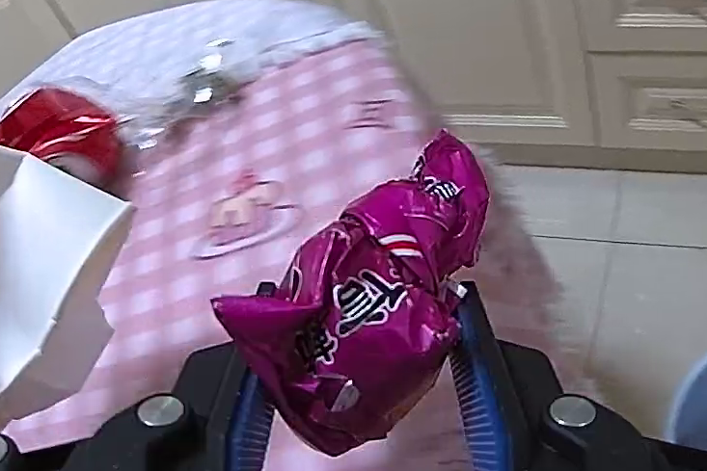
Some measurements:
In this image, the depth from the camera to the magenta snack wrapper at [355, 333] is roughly 9.7 cm.
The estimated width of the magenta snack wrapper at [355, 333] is 3.3 cm.
